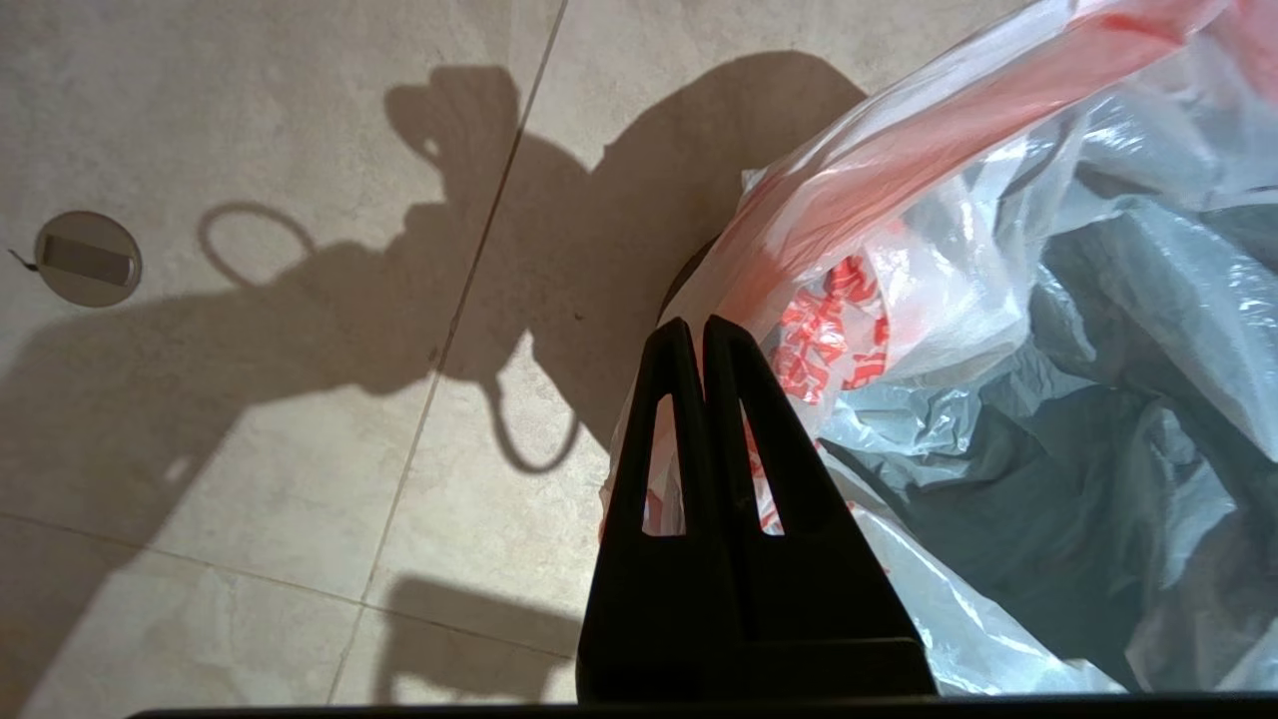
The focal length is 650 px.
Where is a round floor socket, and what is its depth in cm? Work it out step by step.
Location: (86, 248)
Endpoints: (83, 304), (94, 213)
Size in the image = √((94 - 83)² + (304 - 213)²) = 92 px
Physical size ≈ 5.8 cm
Depth = focal length × physical size / size in the image = 650 × 5.8 / 92 = 41.0 cm
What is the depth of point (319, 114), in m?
0.40
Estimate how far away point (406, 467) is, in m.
0.46
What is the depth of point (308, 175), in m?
0.41
